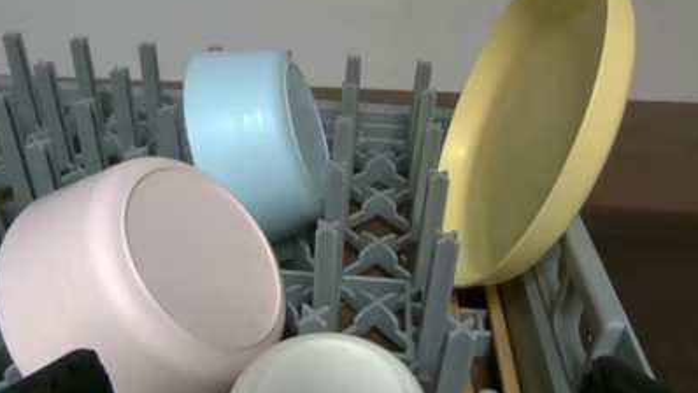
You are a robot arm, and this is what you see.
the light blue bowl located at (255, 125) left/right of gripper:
left
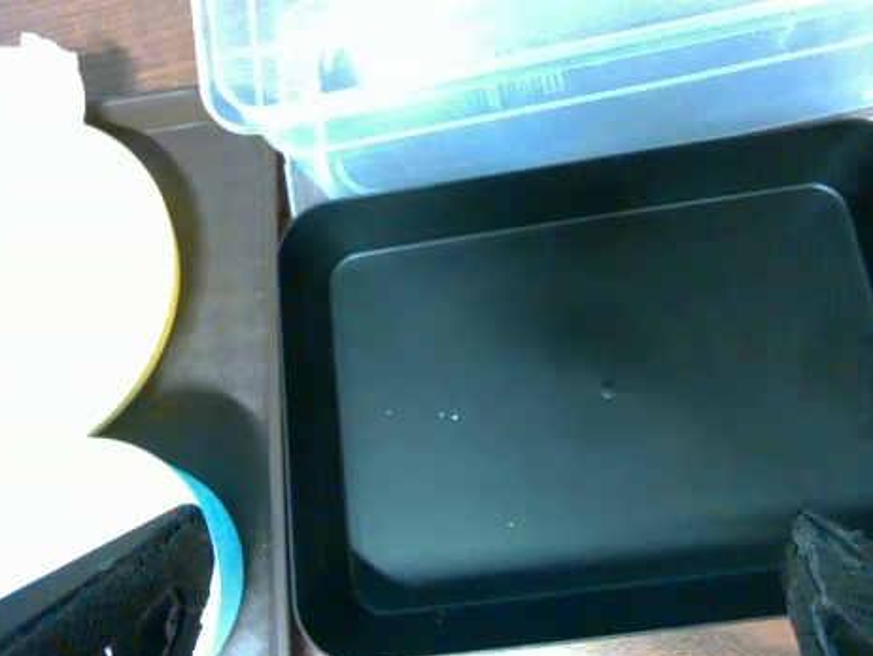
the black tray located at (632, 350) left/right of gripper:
right
